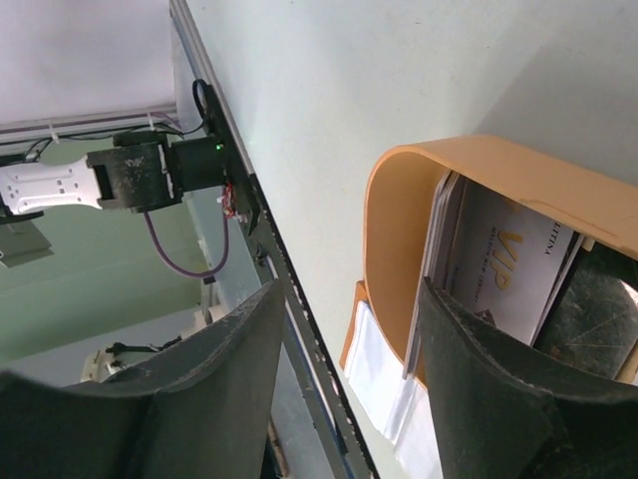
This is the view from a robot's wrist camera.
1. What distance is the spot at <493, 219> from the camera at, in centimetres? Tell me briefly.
About 15.9 centimeters from the camera.
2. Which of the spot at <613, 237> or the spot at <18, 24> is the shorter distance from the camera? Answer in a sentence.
The spot at <613, 237> is closer.
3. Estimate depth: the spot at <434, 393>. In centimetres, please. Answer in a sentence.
It's roughly 12.4 centimeters from the lens.
